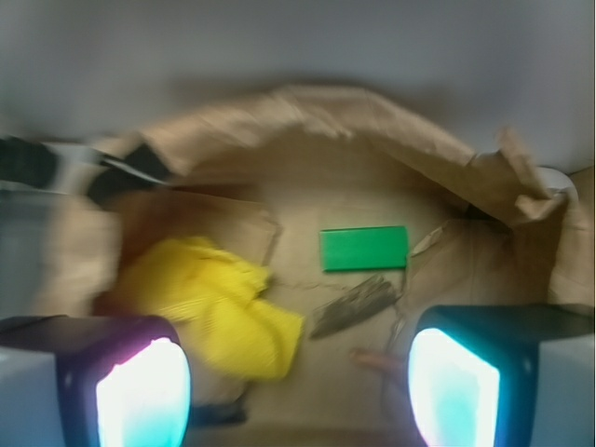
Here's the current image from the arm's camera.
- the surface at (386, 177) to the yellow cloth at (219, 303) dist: 14cm
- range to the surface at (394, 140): 15cm
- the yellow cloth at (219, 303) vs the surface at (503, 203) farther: the yellow cloth at (219, 303)
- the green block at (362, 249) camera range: 22cm
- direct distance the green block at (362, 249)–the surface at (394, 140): 9cm
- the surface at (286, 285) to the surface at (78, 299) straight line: 14cm
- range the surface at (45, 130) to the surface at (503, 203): 33cm
